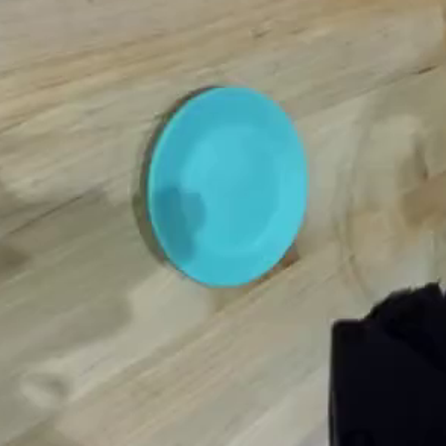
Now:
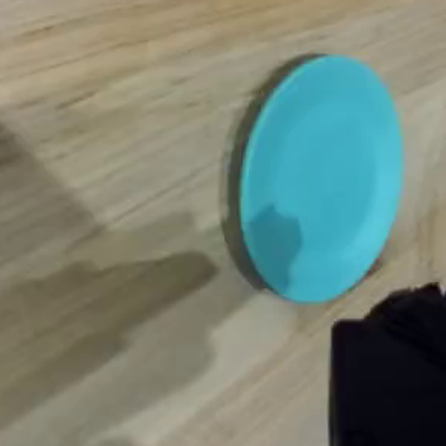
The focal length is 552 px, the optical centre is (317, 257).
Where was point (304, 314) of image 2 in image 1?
[222, 296]
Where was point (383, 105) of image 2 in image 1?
[281, 124]
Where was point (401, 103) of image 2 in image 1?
[305, 122]
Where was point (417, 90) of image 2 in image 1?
[322, 110]
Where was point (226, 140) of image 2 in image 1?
[136, 155]
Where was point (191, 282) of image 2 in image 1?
[112, 266]
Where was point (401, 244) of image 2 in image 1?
[317, 241]
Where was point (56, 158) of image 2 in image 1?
out of view
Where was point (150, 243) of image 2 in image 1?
[73, 234]
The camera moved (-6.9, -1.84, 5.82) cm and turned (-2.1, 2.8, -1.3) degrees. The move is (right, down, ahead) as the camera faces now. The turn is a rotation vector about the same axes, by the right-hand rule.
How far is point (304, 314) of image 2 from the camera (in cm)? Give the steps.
Same point in image 1: (222, 296)
Lens distortion: small
Without the rotation = (222, 296) rotated by (2.1, -2.8, 1.3) degrees = (194, 273)
Disparity in x = 194 − 304 = -110 px
Pixels from centre = 194 − 317 = -123 px
Depth = (focal length × move right − pixels from centre × move ahead) ÷ disparity = (552 × (-6.9) − (-123) × 5.82) ÷ (-110) = (-3808.8 − (-715.86)) ÷ (-110) = -3092.94 ÷ (-110) = 28.1 cm
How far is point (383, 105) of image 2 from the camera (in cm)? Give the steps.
Same point in image 1: (281, 124)
Lens distortion: small
Without the rotation = (281, 124) rotated by (2.1, -2.8, 1.3) degrees = (257, 101)
Disparity in x = 257 − 383 = -126 px
Pixels from centre = 257 − 317 = -60 px
Depth = (focal length × move right − pixels from centre × move ahead) ÷ disparity = (552 × (-6.9) − (-60) × 5.82) ÷ (-126) = (-3808.8 − (-349.2)) ÷ (-126) = -3459.6 ÷ (-126) = 27.5 cm
